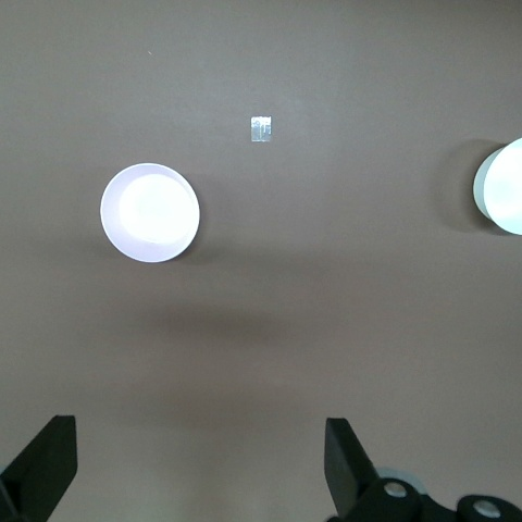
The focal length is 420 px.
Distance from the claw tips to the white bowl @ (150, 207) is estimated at 42.0 cm.
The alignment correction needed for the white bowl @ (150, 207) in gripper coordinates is 9.3 cm left and 10.4 cm up.
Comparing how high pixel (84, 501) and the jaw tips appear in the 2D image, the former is lower.
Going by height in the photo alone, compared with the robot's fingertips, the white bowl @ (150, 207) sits higher.
